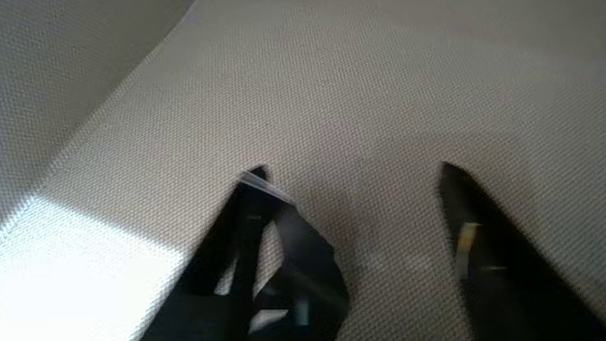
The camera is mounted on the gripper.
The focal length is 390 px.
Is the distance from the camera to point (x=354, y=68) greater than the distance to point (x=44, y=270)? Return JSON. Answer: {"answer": true}
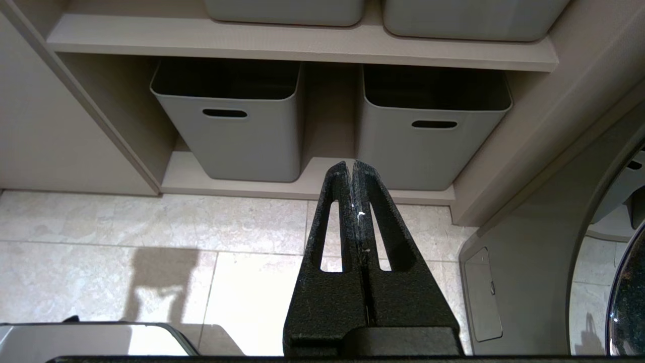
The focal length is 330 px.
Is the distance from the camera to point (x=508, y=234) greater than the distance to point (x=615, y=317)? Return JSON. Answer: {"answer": true}
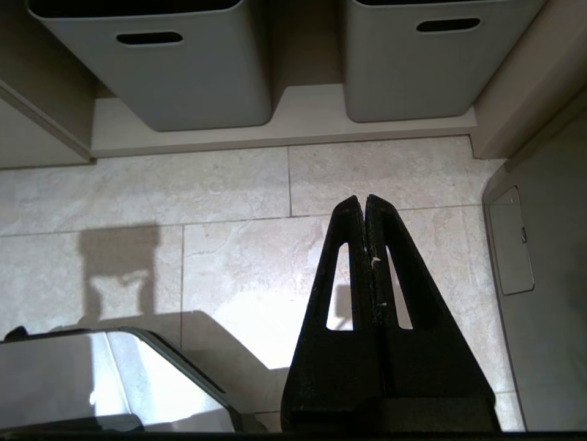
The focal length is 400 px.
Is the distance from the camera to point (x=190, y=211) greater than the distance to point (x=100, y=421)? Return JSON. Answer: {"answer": true}
